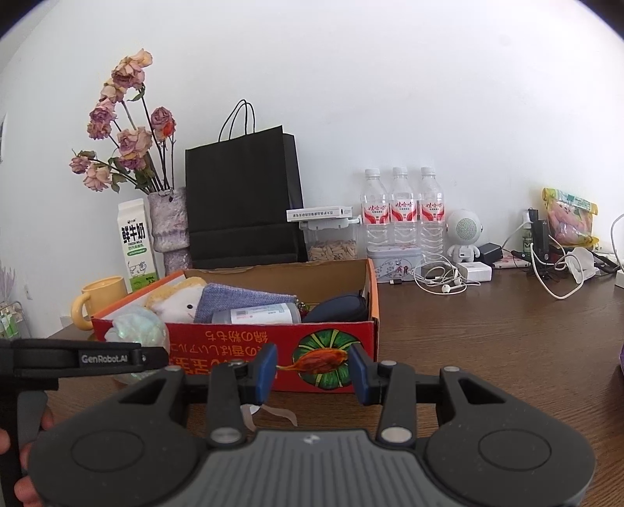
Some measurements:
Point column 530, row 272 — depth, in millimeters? 505
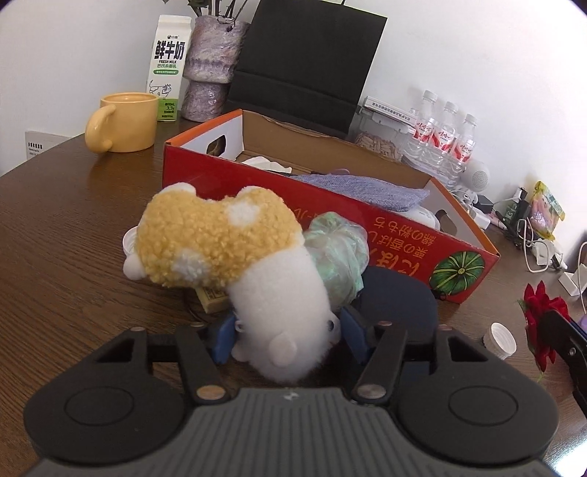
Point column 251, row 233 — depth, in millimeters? 149
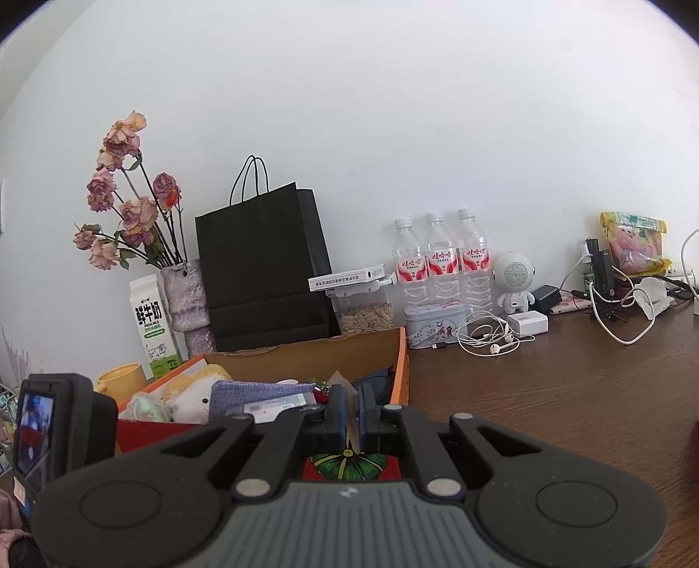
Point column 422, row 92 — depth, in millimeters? 566
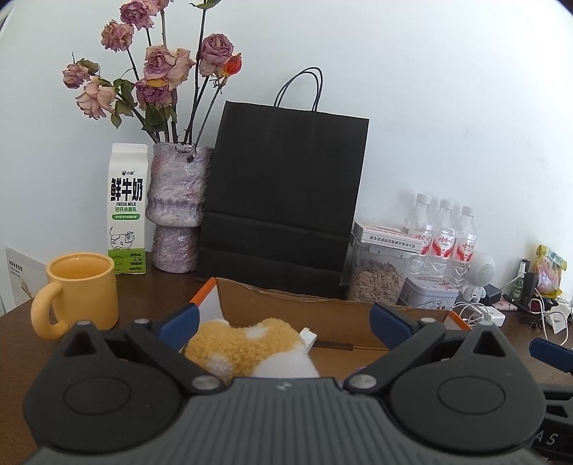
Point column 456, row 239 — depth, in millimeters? 502
